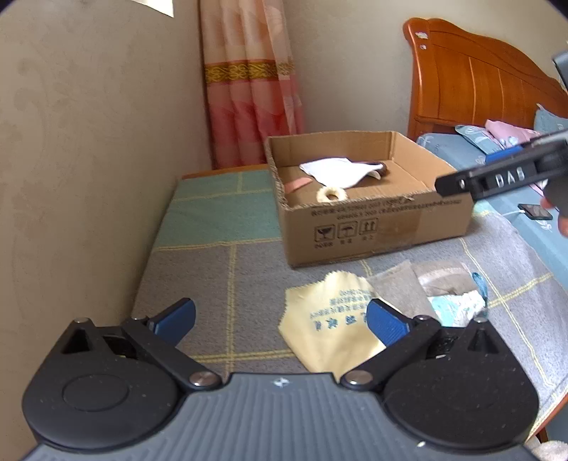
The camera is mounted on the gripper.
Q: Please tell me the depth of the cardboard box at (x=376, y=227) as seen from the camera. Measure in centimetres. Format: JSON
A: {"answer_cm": 26.6}
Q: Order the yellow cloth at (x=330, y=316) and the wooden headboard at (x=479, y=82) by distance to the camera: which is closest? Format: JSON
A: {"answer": "yellow cloth"}
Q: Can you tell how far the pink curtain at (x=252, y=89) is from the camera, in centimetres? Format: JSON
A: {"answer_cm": 73.3}
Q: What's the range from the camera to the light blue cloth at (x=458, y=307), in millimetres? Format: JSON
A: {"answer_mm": 199}
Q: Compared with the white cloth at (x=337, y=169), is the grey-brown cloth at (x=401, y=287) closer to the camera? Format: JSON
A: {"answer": true}
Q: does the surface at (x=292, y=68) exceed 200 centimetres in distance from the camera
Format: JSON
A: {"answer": false}
